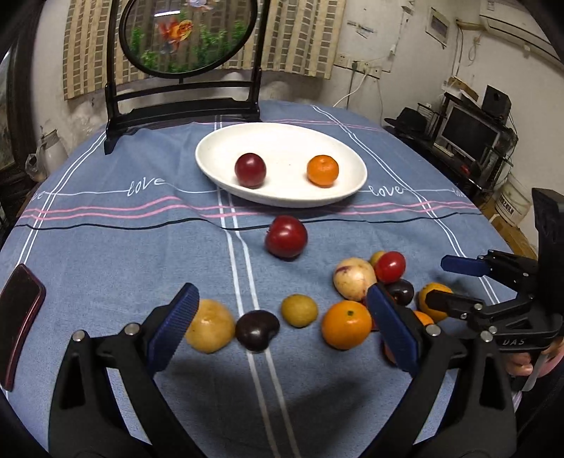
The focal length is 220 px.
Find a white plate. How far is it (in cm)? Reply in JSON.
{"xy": [282, 134], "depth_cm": 38.8}
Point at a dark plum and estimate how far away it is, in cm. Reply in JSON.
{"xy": [256, 329], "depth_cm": 13.0}
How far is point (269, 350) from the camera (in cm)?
13.8
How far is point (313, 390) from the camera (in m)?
0.117
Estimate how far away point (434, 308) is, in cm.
13.6
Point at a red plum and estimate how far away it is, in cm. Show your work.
Position in the image: (249, 169)
Opposite edges: (234, 171), (266, 171)
Size in the image = 266 − 234 = 32 px
Real size ≈ 3.8 cm
Depth = focal length × real size ÷ size in the image = 220 × 3.8 ÷ 32 = 26.1 cm
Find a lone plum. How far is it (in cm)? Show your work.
Position in the image: (286, 237)
Opposite edges: (277, 257), (296, 219)
Size in the image = √((296 − 277)² + (257 − 219)²) = 42 px
Real size ≈ 3.9 cm
Depth = focal length × real size ÷ size in the image = 220 × 3.9 ÷ 42 = 20.4 cm
